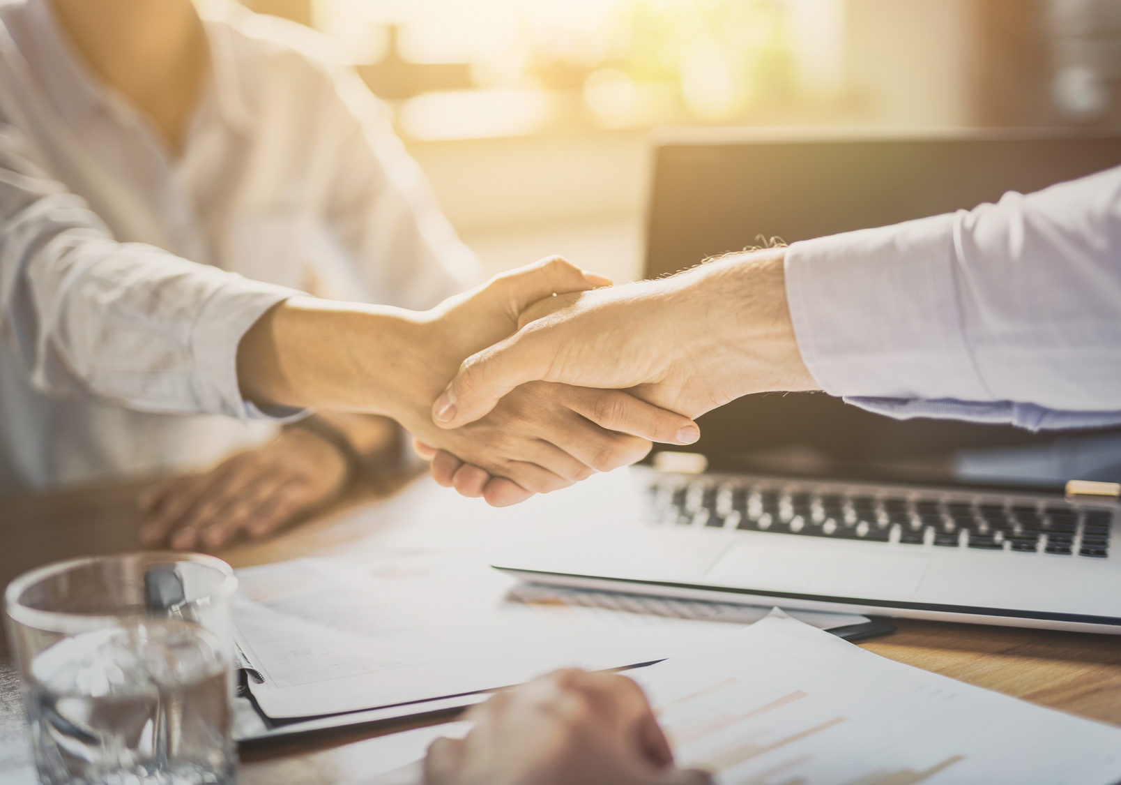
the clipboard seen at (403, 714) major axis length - 0.312 m
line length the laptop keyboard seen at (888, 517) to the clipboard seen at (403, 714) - 0.328 m
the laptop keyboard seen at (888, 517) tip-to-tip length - 0.269 m
